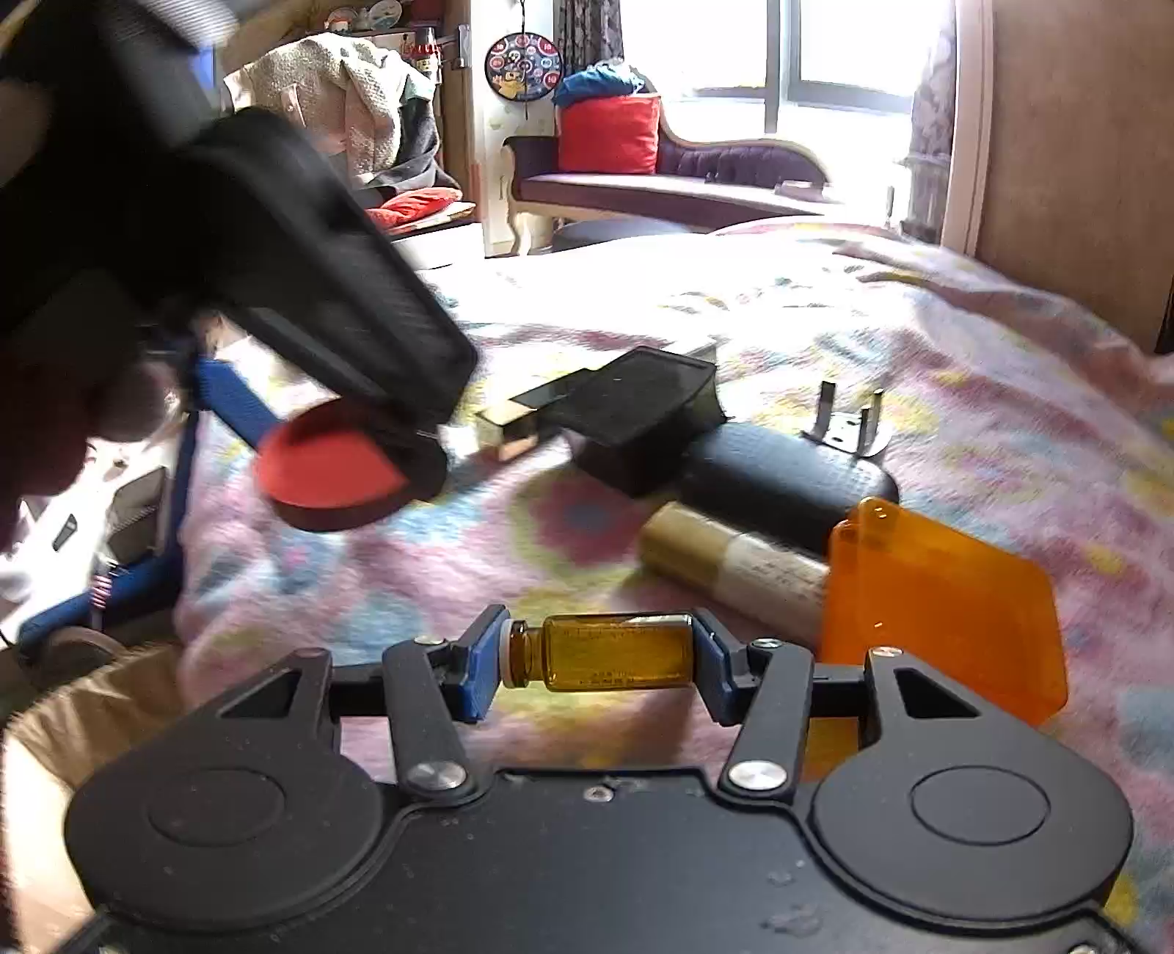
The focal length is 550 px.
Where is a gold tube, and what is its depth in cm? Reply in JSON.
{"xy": [727, 562], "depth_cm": 17.4}
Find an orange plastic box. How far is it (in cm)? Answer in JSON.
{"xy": [947, 610], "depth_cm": 12.6}
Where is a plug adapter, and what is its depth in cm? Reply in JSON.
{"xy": [848, 430], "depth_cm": 22.0}
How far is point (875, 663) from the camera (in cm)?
8.0
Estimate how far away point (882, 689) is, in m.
0.072
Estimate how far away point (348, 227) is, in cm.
8.4
